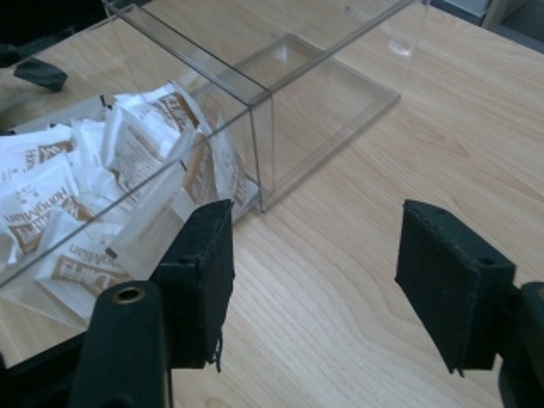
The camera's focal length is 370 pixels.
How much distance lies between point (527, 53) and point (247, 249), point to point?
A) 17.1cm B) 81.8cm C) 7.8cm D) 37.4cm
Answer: D) 37.4cm
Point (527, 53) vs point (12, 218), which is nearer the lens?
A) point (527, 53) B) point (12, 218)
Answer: B) point (12, 218)
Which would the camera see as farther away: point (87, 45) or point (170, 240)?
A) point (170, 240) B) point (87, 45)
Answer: B) point (87, 45)
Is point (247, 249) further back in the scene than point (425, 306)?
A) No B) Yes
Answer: B) Yes
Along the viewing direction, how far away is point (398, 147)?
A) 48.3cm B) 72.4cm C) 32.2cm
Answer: C) 32.2cm
